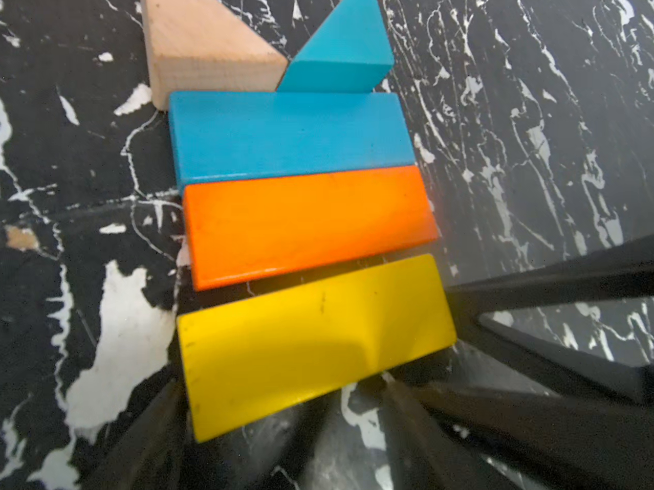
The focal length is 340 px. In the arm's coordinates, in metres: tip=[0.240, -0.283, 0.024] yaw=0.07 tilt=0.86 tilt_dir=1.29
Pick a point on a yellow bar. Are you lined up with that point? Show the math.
Yellow bar: at (271, 350)
Where the gripper would land, going straight down: (287, 400)
Error right in the picture ≈ -0.009 m
Error up in the picture ≈ 0.014 m
Picture right, in the arm's axes = (cos(yaw), sin(yaw)) = (cos(0.07), sin(0.07)) = (0.998, 0.070)
Picture up, in the arm's axes = (-sin(yaw), cos(yaw)) = (-0.070, 0.998)
Move = error right * picture right + error up * picture up = -0.009 * (0.998, 0.070) + 0.014 * (-0.070, 0.998) = (-0.010, 0.013) m
Goal = tip + move = (0.240, -0.283) + (-0.010, 0.013) = (0.230, -0.270) m
Length of the move = sqrt((-0.010)^2 + 0.013^2) = 0.016 m
Lined up (within 0.02 m)? 0.016 < 0.02, so yes
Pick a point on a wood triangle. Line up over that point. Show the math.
Wood triangle: at (206, 53)
Where the gripper would land, going straight down: (287, 400)
Error right in the picture ≈ -0.030 m
Error up in the picture ≈ 0.088 m
Picture right, in the arm's axes = (cos(yaw), sin(yaw)) = (cos(0.07), sin(0.07)) = (0.998, 0.070)
Picture up, in the arm's axes = (-sin(yaw), cos(yaw)) = (-0.070, 0.998)
Move = error right * picture right + error up * picture up = -0.030 * (0.998, 0.070) + 0.088 * (-0.070, 0.998) = (-0.036, 0.086) m
Goal = tip + move = (0.240, -0.283) + (-0.036, 0.086) = (0.204, -0.197) m
Length of the move = sqrt((-0.036)^2 + 0.086^2) = 0.093 m
Lined up before moving (within 0.02 m)? 0.093 >= 0.02, so no
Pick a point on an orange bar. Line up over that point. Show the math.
Orange bar: at (264, 226)
Where the gripper would land, going straight down: (287, 400)
Error right in the picture ≈ -0.007 m
Error up in the picture ≈ 0.047 m
Picture right, in the arm's axes = (cos(yaw), sin(yaw)) = (cos(0.07), sin(0.07)) = (0.998, 0.070)
Picture up, in the arm's axes = (-sin(yaw), cos(yaw)) = (-0.070, 0.998)
Move = error right * picture right + error up * picture up = -0.007 * (0.998, 0.070) + 0.047 * (-0.070, 0.998) = (-0.010, 0.046) m
Goal = tip + move = (0.240, -0.283) + (-0.010, 0.046) = (0.230, -0.237) m
Length of the move = sqrt((-0.010)^2 + 0.046^2) = 0.047 m
Lined up before moving (within 0.02 m)? 0.047 >= 0.02, so no
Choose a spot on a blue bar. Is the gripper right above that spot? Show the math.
Blue bar: at (241, 136)
Where the gripper would land, going straight down: (287, 400)
Error right in the picture ≈ -0.016 m
Error up in the picture ≈ 0.073 m
Picture right, in the arm's axes = (cos(yaw), sin(yaw)) = (cos(0.07), sin(0.07)) = (0.998, 0.070)
Picture up, in the arm's axes = (-sin(yaw), cos(yaw)) = (-0.070, 0.998)
Move = error right * picture right + error up * picture up = -0.016 * (0.998, 0.070) + 0.073 * (-0.070, 0.998) = (-0.021, 0.072) m
Goal = tip + move = (0.240, -0.283) + (-0.021, 0.072) = (0.219, -0.211) m
Length of the move = sqrt((-0.021)^2 + 0.072^2) = 0.075 m
Lined up (within 0.02 m)? 0.075 >= 0.02, so no
